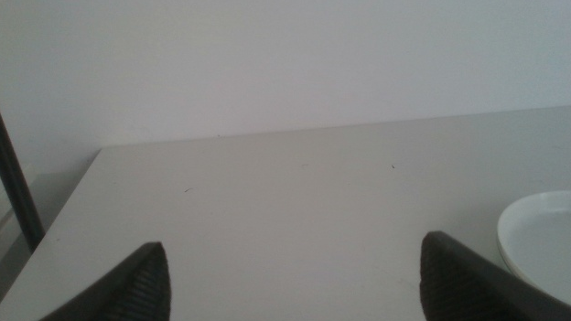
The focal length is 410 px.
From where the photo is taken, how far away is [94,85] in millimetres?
589

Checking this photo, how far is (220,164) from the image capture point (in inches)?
22.14

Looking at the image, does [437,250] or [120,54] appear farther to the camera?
[120,54]

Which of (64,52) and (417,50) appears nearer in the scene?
(64,52)

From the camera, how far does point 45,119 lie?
0.605 meters

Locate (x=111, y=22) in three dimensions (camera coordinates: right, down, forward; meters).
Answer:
(-0.229, -0.182, 0.551)

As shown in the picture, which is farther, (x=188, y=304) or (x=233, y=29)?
(x=233, y=29)

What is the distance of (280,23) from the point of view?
57.3cm

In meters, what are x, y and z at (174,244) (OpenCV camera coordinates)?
(-0.108, 0.082, 0.405)

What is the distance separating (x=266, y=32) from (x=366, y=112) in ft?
0.646

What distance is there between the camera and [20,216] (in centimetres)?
41.4

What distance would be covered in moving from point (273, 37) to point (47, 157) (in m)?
0.386

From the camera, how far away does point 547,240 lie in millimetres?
367

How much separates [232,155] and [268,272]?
255mm

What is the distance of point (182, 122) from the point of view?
0.627 meters

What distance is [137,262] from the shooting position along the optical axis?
100mm

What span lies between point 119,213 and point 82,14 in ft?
0.894

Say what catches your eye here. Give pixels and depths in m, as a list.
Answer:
- dark upright bar (14,179): 0.397 m
- white bowl (545,239): 0.369 m
